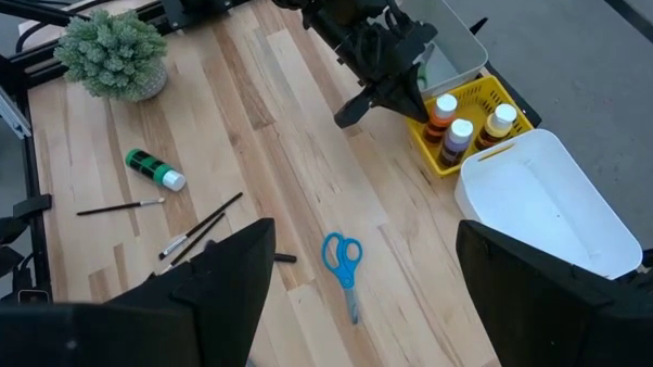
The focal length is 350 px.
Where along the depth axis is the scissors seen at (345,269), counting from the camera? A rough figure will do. 19 inches
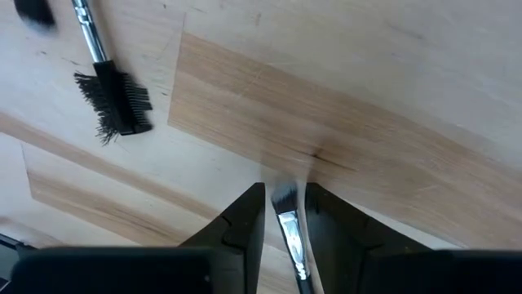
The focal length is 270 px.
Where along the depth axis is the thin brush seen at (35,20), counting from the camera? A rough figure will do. 4 inches
